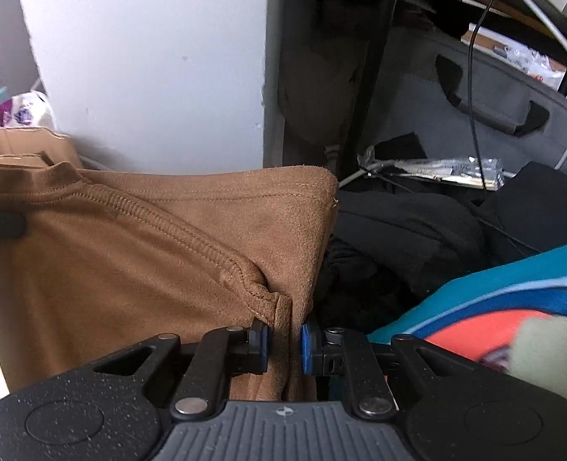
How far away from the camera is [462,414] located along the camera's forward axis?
0.049 m

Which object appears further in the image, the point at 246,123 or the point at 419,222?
the point at 246,123

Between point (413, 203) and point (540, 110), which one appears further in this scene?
point (540, 110)

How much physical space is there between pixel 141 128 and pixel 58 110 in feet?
0.349

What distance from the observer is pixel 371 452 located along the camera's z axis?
0.045m

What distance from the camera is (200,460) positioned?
0.041 meters

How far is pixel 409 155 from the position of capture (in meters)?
0.444

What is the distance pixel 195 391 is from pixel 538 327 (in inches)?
3.92

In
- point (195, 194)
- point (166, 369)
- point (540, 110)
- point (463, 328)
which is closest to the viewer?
point (166, 369)

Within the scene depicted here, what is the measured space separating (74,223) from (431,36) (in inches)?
18.69

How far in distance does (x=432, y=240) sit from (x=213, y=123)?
0.728 feet

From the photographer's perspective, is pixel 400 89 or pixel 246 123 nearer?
pixel 246 123

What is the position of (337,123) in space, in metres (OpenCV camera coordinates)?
(0.093, -0.188, 0.524)

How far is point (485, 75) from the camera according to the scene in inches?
13.49

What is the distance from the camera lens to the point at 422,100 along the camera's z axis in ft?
1.311

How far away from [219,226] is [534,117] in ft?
1.535

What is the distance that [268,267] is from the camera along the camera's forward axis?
141mm

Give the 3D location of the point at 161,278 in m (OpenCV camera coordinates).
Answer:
(-0.066, 0.026, 0.161)

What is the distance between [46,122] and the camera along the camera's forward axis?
1.021 ft

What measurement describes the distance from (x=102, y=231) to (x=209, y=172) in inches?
7.07

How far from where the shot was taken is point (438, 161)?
389 mm

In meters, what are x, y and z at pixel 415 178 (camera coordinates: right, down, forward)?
(0.178, -0.071, 0.397)

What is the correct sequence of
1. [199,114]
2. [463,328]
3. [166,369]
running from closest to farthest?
[166,369] → [463,328] → [199,114]
